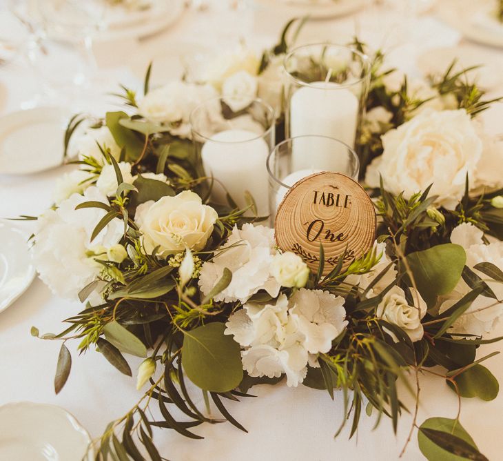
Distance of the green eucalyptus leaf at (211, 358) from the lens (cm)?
Approximately 62.2 cm

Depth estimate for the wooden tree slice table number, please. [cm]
Approximately 63.6 cm

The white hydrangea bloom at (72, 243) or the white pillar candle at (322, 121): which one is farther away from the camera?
The white pillar candle

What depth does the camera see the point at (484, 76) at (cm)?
Approximately 101.7 cm

